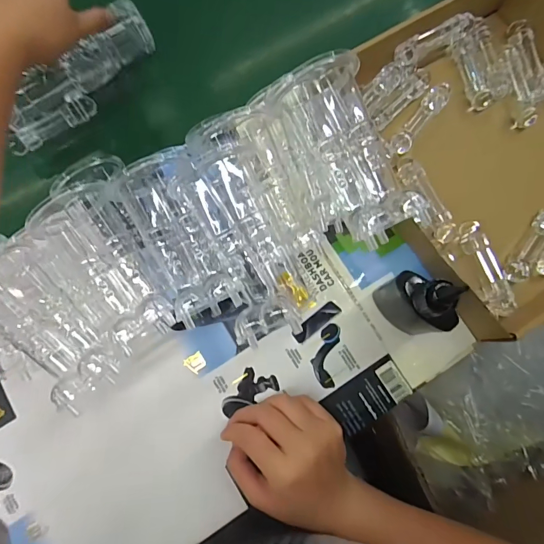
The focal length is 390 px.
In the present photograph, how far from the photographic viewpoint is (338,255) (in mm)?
395

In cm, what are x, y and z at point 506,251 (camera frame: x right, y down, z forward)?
(24.0, -2.1, 39.8)

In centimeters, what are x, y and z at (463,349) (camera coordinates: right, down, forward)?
(18.4, 7.4, 37.6)

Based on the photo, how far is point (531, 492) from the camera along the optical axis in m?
0.55

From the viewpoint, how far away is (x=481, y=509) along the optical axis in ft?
1.84

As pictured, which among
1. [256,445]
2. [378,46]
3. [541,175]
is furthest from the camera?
[541,175]

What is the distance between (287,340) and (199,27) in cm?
55.6

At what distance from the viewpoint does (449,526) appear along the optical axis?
360 millimetres

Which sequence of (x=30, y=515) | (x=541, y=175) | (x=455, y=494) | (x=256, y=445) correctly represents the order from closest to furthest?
(x=256, y=445)
(x=30, y=515)
(x=541, y=175)
(x=455, y=494)

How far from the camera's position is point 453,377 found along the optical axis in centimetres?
61.3

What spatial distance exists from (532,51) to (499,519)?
0.60m

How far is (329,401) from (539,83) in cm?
41.0

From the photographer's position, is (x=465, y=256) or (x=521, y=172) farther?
(x=521, y=172)

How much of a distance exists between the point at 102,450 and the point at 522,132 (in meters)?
0.55

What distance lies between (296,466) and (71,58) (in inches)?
17.16

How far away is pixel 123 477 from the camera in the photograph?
358 millimetres

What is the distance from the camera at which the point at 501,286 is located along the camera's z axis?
37.3 centimetres

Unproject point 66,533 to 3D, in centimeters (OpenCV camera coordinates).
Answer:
(-17.8, 22.7, 33.9)

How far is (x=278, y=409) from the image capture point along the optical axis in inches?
12.66

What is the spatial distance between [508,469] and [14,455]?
63.7 cm

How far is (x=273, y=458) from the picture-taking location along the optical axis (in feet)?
0.97

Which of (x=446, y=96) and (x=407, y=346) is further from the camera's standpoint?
(x=446, y=96)

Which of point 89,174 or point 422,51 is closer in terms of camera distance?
point 89,174
